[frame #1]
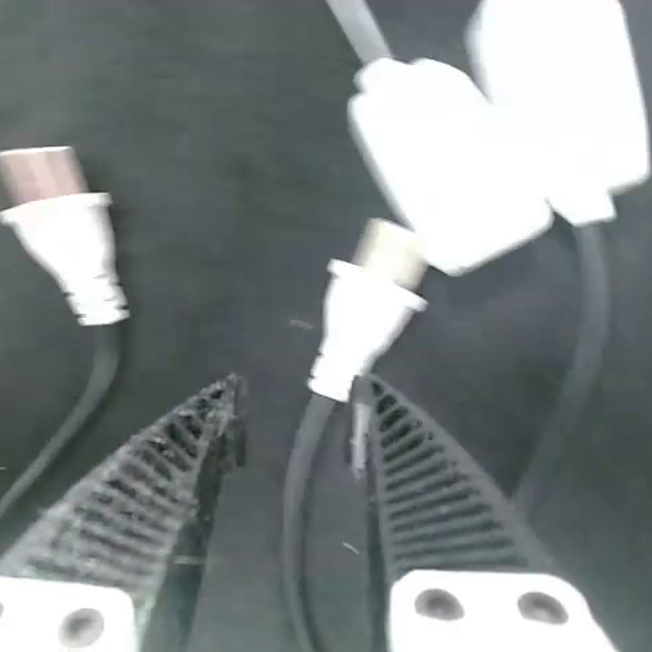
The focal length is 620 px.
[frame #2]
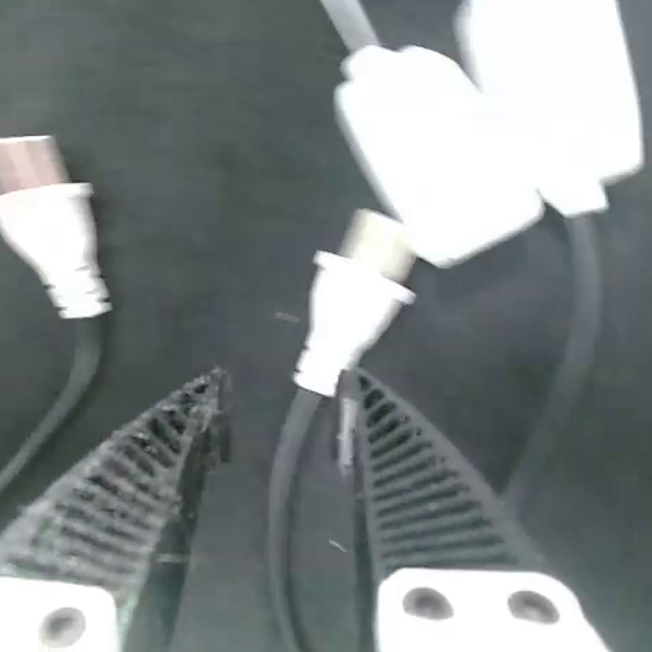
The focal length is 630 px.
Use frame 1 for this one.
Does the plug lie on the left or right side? Left.
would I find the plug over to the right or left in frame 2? Left.
